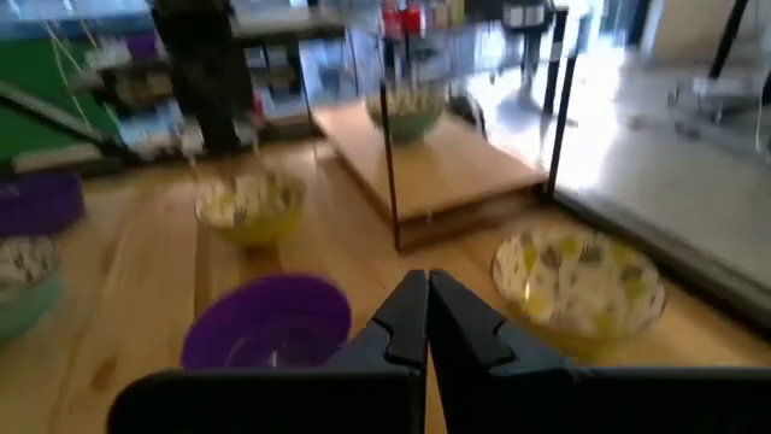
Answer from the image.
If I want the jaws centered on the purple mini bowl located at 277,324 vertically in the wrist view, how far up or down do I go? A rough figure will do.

down by 6 inches

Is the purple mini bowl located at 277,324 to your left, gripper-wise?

yep

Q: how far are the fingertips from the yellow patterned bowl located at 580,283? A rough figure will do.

10 inches

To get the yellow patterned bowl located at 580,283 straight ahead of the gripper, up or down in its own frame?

down

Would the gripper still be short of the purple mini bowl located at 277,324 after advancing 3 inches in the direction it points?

yep

